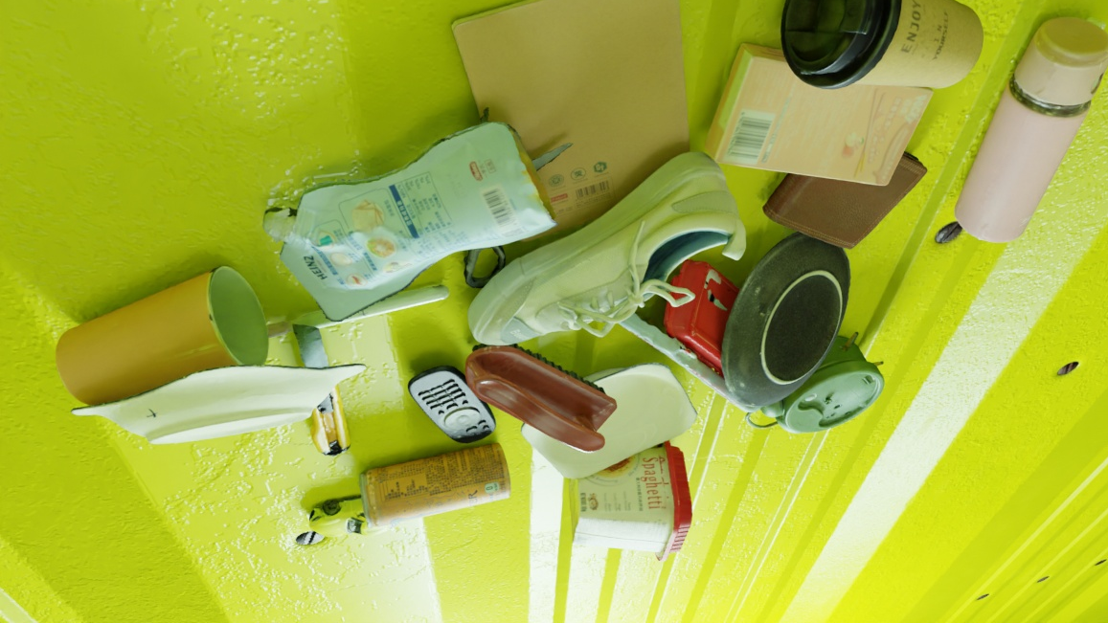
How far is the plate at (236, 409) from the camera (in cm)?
64.6
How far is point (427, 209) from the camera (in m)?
0.595
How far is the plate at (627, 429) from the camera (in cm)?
90.7
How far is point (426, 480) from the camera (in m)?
0.863
